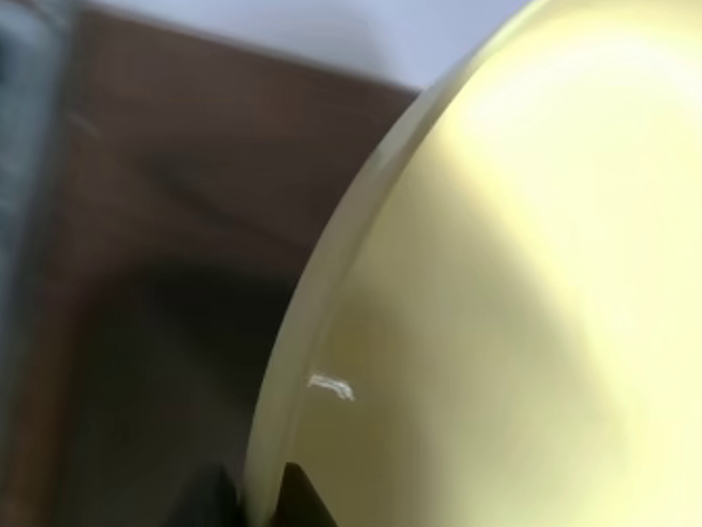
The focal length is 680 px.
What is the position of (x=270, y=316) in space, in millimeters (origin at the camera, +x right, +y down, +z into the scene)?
(-42, 27, 345)

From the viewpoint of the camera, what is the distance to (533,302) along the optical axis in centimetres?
13.0

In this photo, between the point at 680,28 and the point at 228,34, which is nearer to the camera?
the point at 680,28

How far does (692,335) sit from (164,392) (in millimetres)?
220

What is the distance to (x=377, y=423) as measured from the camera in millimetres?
109

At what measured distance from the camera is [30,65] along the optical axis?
0.324 meters

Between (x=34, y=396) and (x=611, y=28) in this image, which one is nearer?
(x=611, y=28)

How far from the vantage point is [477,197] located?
119mm

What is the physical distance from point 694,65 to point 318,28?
0.312 m

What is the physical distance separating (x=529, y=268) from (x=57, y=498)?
0.228 m

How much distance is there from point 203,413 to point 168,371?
26 millimetres

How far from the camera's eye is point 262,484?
80mm

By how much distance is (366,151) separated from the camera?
0.425 meters

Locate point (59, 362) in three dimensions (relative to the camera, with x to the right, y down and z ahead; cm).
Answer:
(-13.1, 4.5, 28.9)

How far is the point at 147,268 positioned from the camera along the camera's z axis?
0.327 meters

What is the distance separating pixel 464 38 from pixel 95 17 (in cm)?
22.7

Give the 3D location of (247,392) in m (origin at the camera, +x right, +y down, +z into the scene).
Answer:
(-0.051, 0.062, 0.323)

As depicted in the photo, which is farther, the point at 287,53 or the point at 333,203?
the point at 287,53

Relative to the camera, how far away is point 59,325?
296mm

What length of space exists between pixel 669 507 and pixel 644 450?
0.053ft

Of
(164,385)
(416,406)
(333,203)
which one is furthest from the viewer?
(333,203)

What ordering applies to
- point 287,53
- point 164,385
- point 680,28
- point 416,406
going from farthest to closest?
1. point 287,53
2. point 164,385
3. point 680,28
4. point 416,406

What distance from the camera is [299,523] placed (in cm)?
7.3
